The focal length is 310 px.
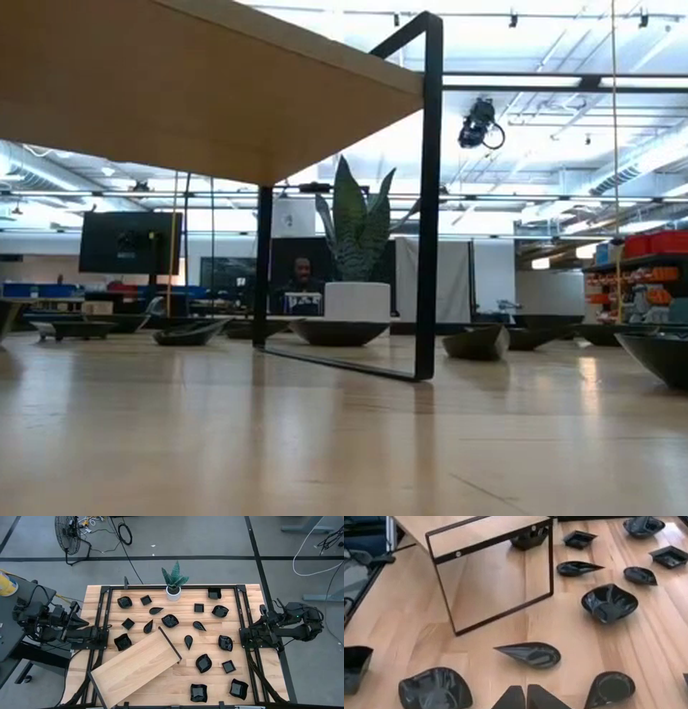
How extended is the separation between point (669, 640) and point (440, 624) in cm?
37.3

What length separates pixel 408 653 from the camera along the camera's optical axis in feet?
1.614

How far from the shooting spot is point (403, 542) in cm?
84.1

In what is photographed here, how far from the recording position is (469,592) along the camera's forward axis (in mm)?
623

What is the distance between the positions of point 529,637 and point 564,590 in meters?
0.145

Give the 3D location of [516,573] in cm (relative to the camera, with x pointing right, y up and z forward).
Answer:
(0.0, 8.0, 67.0)

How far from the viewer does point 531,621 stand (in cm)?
54.2

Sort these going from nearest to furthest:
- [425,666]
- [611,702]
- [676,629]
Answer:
1. [611,702]
2. [425,666]
3. [676,629]

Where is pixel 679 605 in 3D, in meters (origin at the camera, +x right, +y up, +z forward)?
(0.279, 0.009, 0.555)

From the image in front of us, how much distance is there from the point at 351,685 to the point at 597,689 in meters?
0.338

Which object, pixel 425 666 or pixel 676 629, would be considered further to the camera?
pixel 676 629

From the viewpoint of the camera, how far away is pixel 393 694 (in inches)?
16.81

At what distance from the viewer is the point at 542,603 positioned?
1.908 ft

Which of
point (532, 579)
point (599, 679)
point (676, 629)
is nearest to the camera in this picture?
point (599, 679)

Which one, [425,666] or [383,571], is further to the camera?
[383,571]

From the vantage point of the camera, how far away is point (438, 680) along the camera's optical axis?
401 mm

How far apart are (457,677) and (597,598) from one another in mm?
276

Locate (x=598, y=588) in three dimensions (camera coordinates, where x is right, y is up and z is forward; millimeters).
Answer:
(142, 40, 561)

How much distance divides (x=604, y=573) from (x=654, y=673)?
0.267m

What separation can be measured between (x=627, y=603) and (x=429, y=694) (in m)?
0.345

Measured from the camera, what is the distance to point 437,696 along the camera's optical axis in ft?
1.263

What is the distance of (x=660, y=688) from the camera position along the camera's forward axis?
418 mm

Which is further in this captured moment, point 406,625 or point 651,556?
point 651,556
